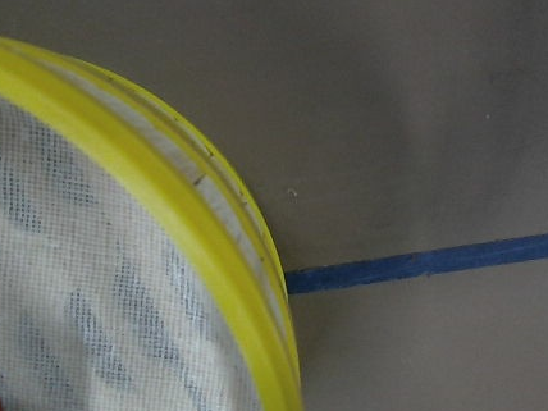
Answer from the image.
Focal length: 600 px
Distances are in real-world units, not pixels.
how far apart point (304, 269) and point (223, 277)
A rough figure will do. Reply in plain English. It's about 13 centimetres.
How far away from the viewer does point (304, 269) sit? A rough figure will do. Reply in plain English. Looks like 24 centimetres.
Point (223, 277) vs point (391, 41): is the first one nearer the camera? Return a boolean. True
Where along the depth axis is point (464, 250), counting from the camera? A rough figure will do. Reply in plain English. About 24 centimetres.
